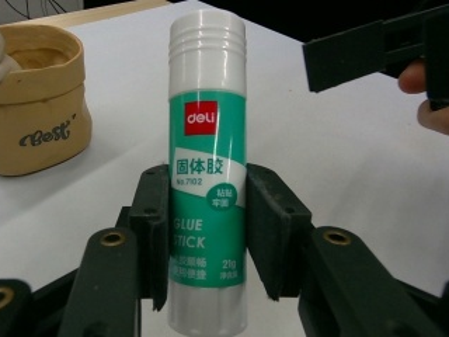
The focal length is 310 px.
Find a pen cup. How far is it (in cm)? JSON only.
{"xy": [28, 120], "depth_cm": 18.5}
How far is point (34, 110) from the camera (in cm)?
18.3
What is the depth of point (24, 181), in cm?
21.1
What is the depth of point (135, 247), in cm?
6.2
